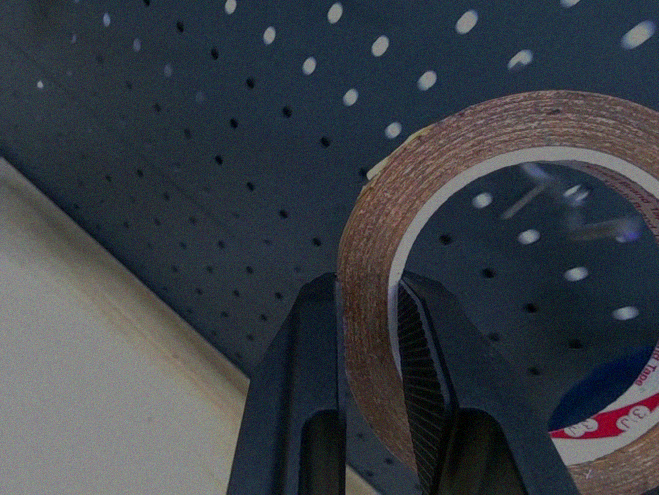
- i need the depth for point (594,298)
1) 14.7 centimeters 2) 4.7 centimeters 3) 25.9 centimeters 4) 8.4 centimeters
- 1
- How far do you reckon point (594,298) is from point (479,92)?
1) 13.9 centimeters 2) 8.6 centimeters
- 2
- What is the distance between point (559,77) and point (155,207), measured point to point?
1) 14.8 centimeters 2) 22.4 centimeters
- 2
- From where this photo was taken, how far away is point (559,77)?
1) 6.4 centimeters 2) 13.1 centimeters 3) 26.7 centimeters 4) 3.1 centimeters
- 2
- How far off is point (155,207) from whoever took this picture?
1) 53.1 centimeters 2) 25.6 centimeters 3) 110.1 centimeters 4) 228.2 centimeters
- 2
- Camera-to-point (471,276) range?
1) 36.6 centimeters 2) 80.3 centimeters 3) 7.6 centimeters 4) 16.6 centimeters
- 4
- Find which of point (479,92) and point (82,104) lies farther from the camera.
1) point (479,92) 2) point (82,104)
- 2
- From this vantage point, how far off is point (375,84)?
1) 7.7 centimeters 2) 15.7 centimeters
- 2
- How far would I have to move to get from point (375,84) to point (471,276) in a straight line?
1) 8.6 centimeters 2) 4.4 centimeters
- 1
